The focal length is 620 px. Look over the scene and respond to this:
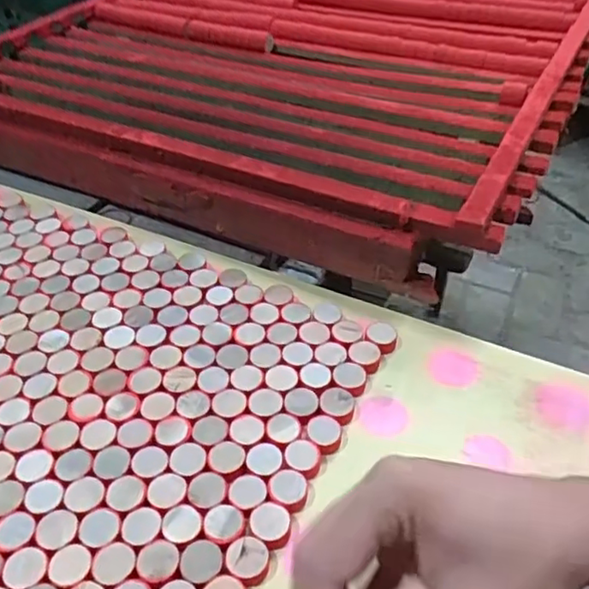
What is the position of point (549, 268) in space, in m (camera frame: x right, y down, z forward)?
(0.640, -0.066, 1.546)

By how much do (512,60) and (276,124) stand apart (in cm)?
27.3

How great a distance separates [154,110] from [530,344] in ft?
3.401

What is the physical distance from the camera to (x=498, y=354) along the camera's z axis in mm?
438

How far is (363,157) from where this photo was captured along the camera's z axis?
0.513 metres

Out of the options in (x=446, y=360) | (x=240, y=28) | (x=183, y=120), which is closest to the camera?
(x=446, y=360)

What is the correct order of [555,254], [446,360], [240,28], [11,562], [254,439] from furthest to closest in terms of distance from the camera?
[555,254], [240,28], [446,360], [254,439], [11,562]

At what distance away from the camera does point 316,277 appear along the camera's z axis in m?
0.513

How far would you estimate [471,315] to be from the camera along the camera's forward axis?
1.366 meters

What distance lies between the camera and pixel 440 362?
0.429 meters

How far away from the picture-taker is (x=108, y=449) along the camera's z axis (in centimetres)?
36.8

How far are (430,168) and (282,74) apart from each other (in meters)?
0.233

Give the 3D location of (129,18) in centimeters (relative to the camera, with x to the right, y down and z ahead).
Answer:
(-20.5, -34.3, 76.5)

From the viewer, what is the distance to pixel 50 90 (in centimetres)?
61.7

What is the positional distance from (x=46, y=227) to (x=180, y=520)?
1.000ft

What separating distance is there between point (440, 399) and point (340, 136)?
0.256 meters

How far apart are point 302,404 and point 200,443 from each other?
6.8 centimetres

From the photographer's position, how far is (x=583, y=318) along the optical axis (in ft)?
4.514

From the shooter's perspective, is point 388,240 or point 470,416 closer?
point 470,416

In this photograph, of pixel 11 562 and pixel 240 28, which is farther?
pixel 240 28

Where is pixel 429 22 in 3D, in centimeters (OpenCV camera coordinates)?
(15.8, -31.8, 72.0)

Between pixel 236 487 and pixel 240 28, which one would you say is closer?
pixel 236 487

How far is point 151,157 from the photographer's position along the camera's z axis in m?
0.534
